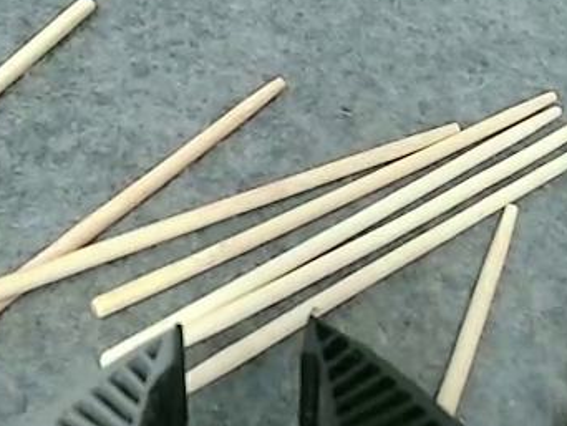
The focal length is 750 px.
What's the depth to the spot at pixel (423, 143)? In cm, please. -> 20.7 cm
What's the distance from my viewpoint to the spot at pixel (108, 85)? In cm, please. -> 19.6 cm
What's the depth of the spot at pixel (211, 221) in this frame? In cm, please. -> 18.0 cm
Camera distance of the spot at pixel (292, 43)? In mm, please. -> 222 mm
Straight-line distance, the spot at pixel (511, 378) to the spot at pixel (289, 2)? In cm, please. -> 12.6 cm
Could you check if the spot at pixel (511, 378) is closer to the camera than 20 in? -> yep
